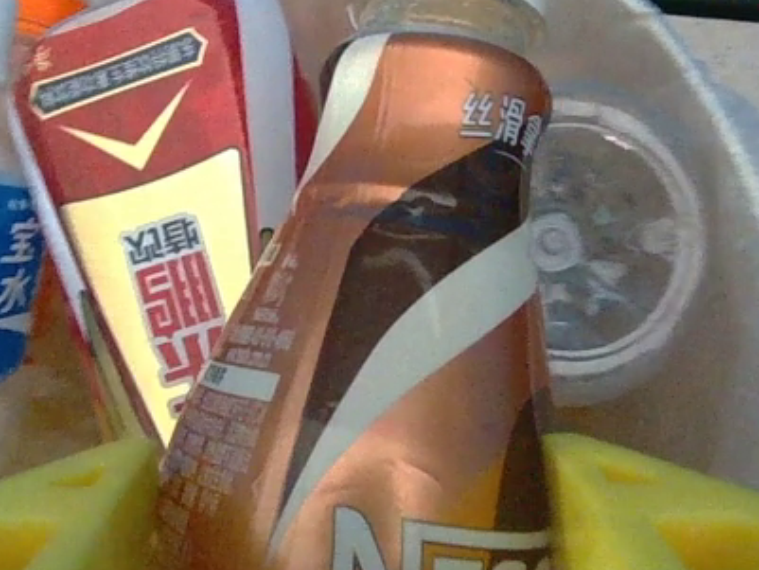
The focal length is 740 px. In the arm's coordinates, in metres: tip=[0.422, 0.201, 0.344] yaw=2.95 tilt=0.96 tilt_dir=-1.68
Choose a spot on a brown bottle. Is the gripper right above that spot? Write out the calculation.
Brown bottle: pixel (356, 497)
Where the gripper would land: (347, 476)
Offset right in the picture ≈ 0.003 m
Offset up in the picture ≈ -0.005 m
Picture right, in the arm's axes = (cos(yaw), sin(yaw)) = (cos(2.95), sin(2.95)) = (-0.982, 0.190)
Picture up, in the arm's axes = (-sin(yaw), cos(yaw)) = (-0.190, -0.982)
Move = offset right × picture right + offset up × picture up = 0.003 × (-0.982, 0.190) + (-0.005) × (-0.190, -0.982) = (-0.002, 0.005) m
Target = tip + move = (0.422, 0.201) + (-0.002, 0.005) = (0.420, 0.206) m
Length of the move = √((-0.002)² + 0.005²) = 0.005 m
Lined up (within 0.02 m)? 0.005 < 0.02, so yes
